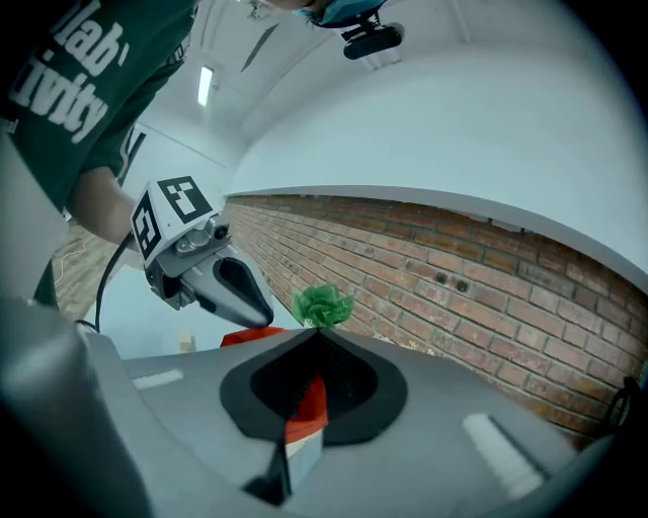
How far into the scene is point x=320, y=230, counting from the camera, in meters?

approximately 0.859m

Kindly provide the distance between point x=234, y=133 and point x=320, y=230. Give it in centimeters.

approximately 432.0cm

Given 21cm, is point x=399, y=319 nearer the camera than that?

no

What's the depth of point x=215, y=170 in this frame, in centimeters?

approximately 307.4cm

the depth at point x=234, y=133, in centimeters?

approximately 297.3cm

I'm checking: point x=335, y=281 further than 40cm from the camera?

yes

